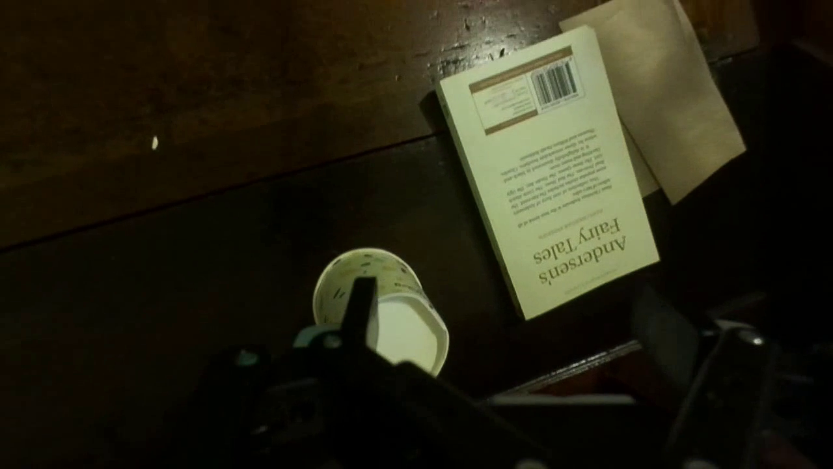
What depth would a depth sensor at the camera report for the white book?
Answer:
About 36.7 cm.
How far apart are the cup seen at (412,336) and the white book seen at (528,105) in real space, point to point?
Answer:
About 20.5 cm.
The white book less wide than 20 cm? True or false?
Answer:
True.
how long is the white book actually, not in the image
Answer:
About 19.5 cm.
